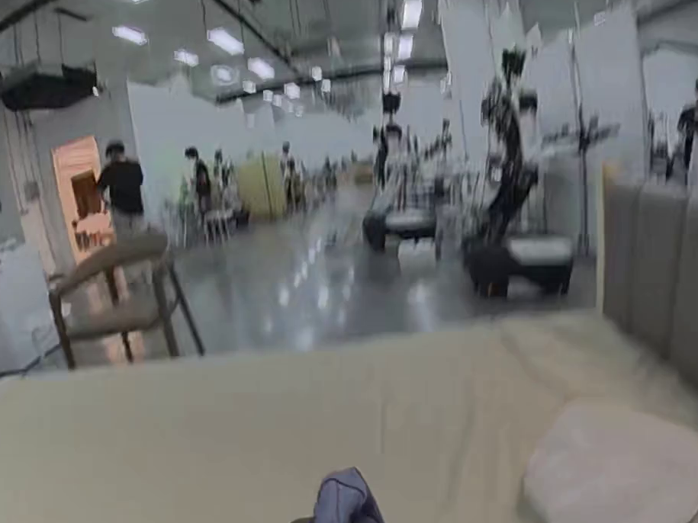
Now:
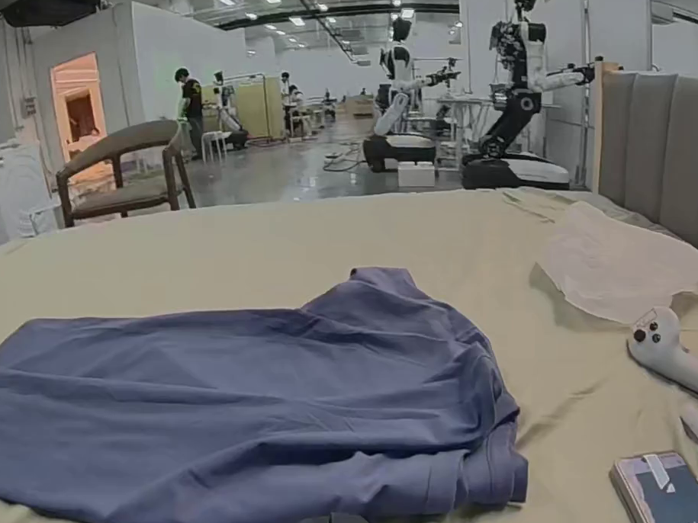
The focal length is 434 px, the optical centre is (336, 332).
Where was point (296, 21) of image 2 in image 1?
[291, 90]
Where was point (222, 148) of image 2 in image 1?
[225, 228]
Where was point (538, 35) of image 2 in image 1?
[530, 103]
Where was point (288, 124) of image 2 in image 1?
[290, 198]
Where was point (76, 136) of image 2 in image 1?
[83, 214]
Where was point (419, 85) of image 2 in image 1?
[415, 158]
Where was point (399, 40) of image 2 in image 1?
[390, 113]
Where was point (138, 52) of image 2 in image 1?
[137, 133]
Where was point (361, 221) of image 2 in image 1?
[352, 389]
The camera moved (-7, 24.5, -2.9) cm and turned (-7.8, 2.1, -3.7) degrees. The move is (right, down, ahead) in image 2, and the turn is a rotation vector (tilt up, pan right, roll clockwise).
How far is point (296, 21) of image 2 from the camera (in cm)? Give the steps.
In image 1: (291, 90)
Lens distortion: too large to triangulate
Estimated depth ≈ 649.6 cm
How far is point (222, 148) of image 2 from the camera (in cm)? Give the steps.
In image 1: (225, 228)
Lens distortion: too large to triangulate
Estimated depth ≈ 676.2 cm
